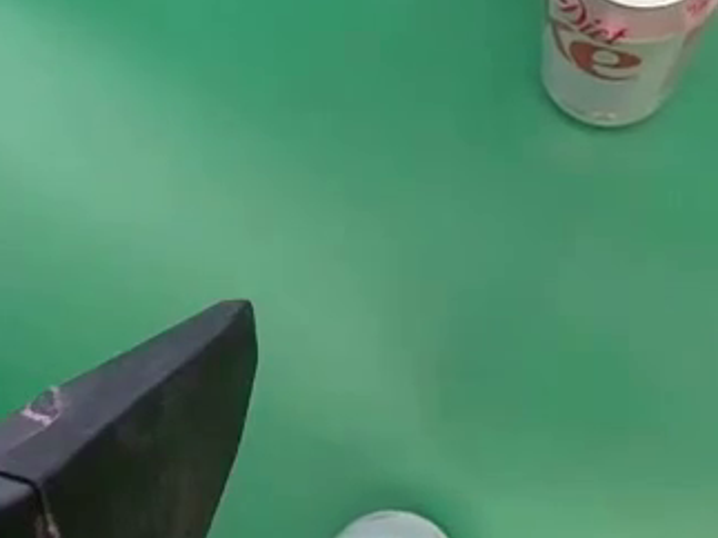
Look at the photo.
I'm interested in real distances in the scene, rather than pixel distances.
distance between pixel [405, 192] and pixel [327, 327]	0.08 metres
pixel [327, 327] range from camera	0.36 metres
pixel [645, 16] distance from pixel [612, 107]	0.08 metres
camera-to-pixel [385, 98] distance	0.36 metres
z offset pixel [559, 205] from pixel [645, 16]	0.11 metres
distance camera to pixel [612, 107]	0.30 metres
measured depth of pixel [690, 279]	0.32 metres
